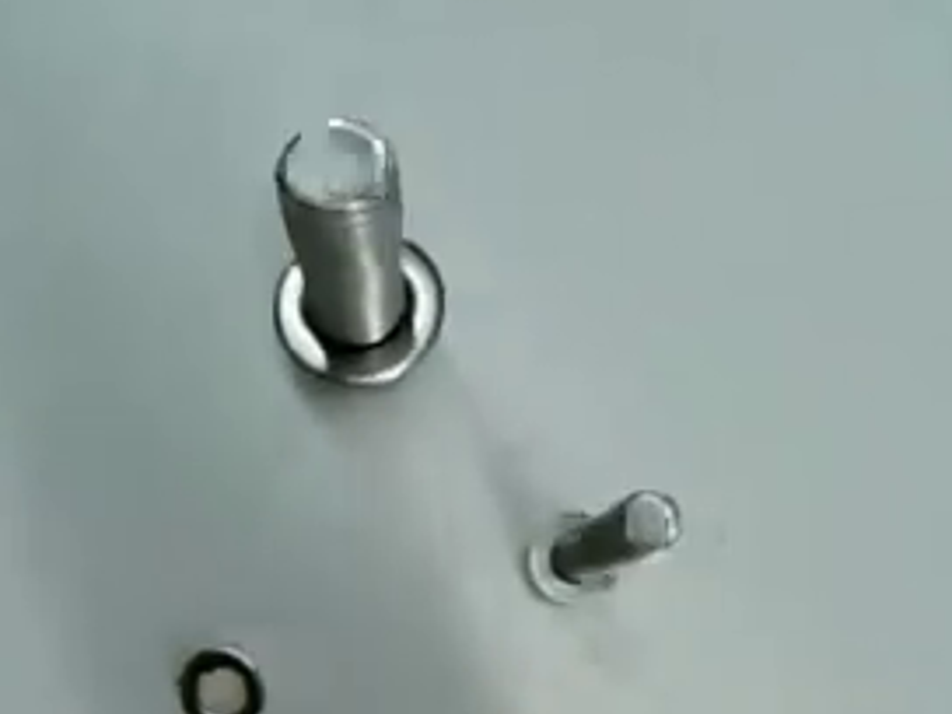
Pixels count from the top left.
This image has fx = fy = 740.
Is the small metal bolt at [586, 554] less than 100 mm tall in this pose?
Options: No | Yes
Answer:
Yes
